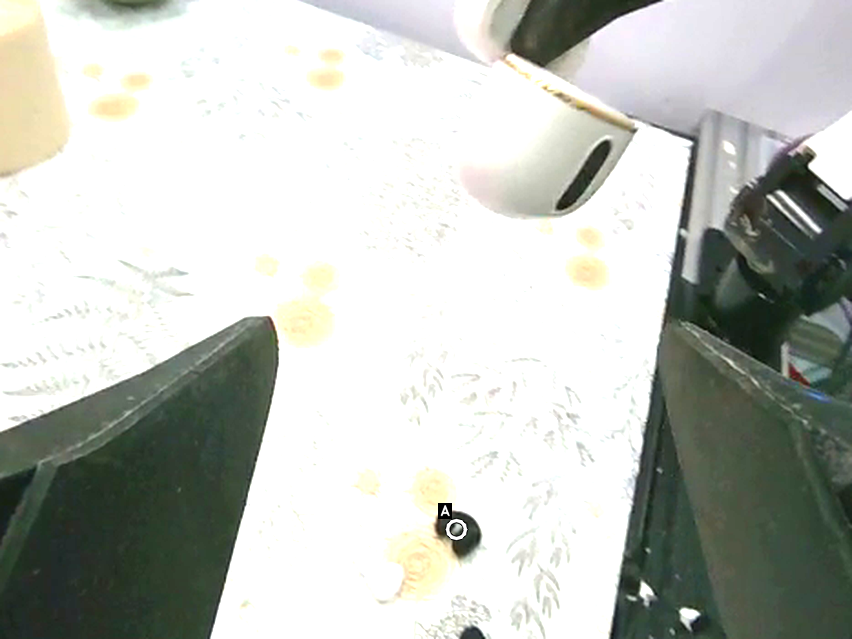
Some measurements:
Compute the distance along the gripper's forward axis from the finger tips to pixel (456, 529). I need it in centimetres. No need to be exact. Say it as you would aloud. Five centimetres.
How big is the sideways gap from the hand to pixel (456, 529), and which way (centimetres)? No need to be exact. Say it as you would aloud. Left one centimetre.
